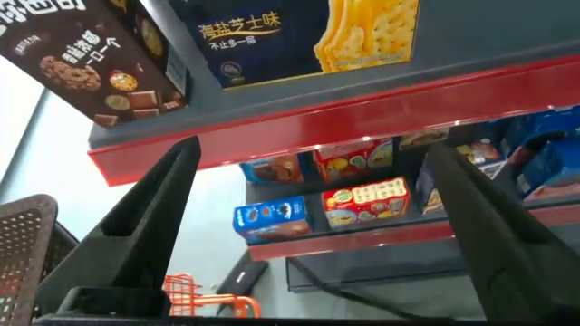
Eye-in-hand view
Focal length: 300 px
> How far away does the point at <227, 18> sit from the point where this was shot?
approximately 8 in
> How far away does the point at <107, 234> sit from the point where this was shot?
approximately 3 in
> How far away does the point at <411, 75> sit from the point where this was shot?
approximately 9 in
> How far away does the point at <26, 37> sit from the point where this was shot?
approximately 7 in
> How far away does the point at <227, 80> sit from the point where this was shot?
approximately 9 in
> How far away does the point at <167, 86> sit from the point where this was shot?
approximately 9 in
